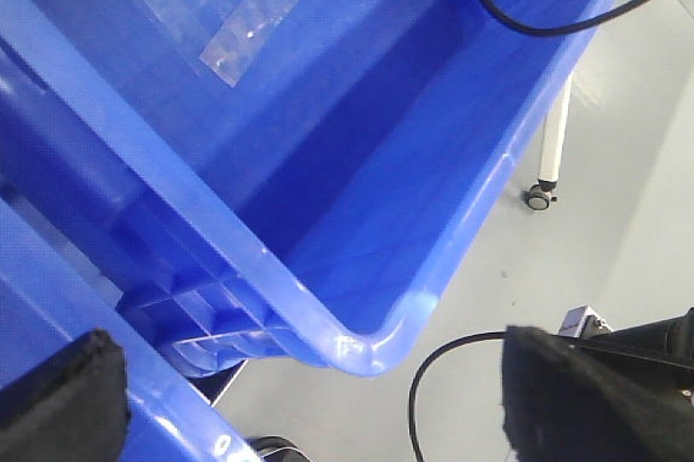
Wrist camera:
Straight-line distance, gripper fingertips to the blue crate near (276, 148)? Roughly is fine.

32 centimetres.

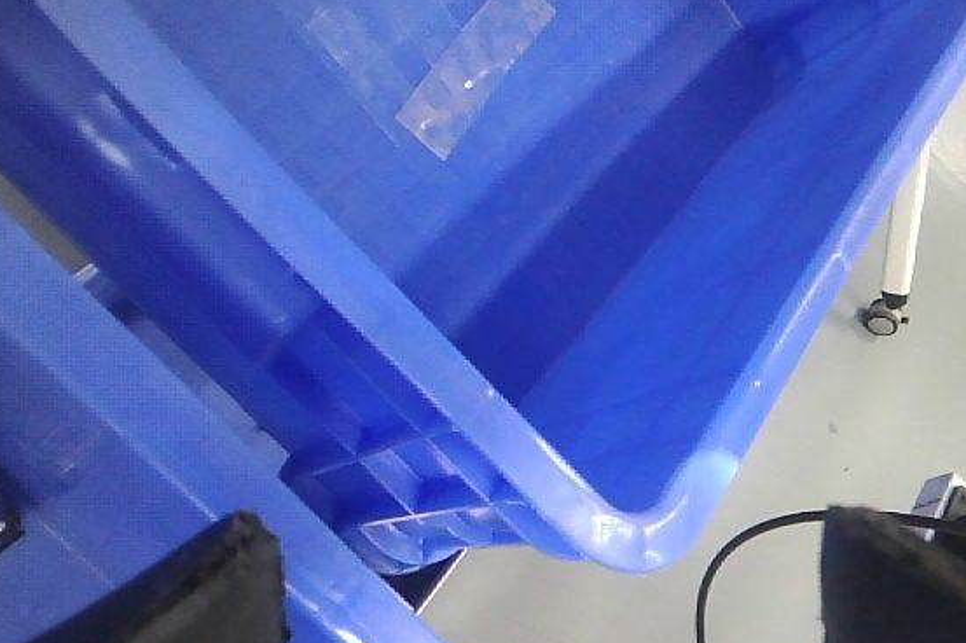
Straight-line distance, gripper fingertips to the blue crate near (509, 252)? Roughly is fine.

32 centimetres.

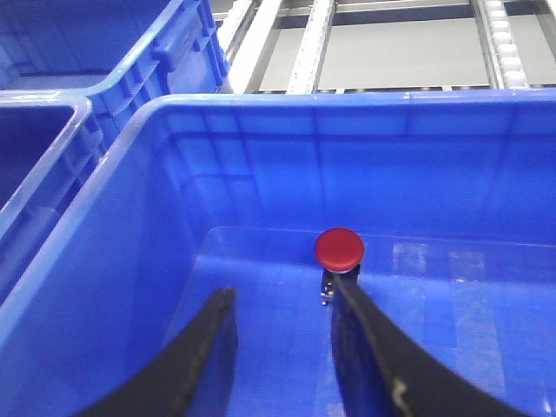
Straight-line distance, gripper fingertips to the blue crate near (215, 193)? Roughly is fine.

30 centimetres.

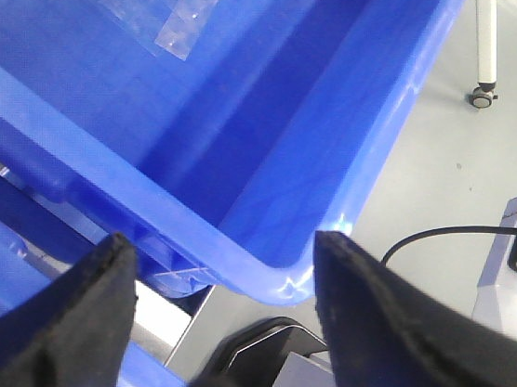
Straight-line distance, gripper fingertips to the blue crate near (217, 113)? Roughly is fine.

28 centimetres.

